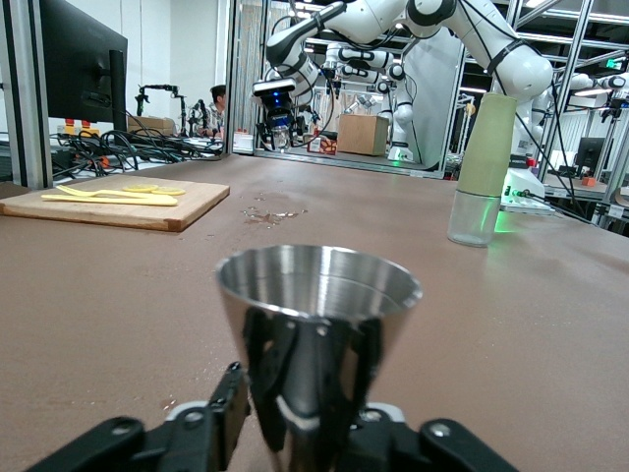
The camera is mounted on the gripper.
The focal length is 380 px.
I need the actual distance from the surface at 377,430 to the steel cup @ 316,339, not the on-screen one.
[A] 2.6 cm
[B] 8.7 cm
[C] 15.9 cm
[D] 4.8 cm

[D] 4.8 cm

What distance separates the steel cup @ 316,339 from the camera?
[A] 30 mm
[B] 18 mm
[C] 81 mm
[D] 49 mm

[C] 81 mm

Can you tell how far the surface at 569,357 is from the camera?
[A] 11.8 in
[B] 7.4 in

[A] 11.8 in

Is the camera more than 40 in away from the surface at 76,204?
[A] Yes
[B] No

[B] No

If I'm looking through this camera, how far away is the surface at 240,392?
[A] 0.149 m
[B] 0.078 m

[A] 0.149 m

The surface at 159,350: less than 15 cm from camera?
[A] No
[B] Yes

[A] No

